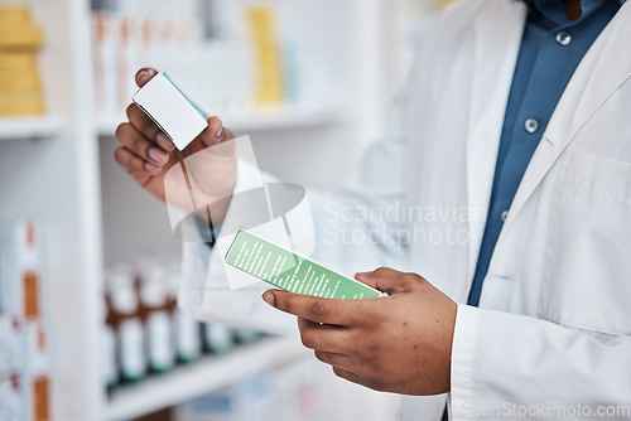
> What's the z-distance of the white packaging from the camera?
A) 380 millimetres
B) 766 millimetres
B)
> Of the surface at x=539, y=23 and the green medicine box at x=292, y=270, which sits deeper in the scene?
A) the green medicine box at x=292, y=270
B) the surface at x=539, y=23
B)
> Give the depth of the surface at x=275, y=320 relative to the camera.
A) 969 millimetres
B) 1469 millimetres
A)
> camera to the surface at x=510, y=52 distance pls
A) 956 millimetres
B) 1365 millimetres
A)
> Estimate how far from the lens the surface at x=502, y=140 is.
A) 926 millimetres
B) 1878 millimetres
A)
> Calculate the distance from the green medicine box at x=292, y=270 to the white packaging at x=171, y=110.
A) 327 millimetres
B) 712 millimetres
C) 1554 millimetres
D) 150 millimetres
D)
